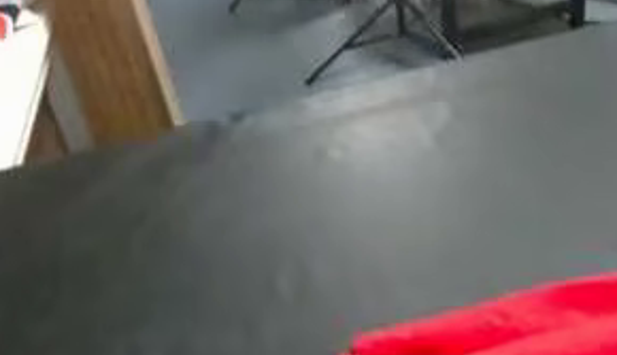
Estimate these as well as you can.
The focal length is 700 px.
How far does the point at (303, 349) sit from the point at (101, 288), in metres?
I get 0.142 m.

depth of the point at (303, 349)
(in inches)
Maybe 13.8 in.

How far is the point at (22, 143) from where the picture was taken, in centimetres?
It's 67.8 cm away.

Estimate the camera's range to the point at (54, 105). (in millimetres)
1087 mm, roughly.

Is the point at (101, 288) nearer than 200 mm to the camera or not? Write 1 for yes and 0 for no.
0

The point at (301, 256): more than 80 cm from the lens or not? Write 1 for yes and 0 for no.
0

